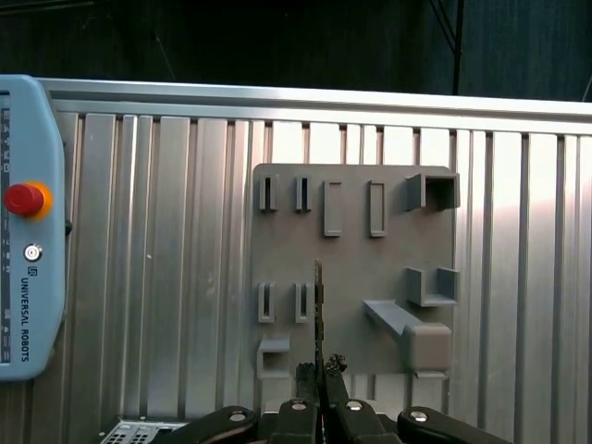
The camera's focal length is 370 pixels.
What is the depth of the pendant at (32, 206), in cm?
35.4
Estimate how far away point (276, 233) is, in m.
0.378
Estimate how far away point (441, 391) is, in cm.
38.4
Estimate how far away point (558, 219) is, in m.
0.391
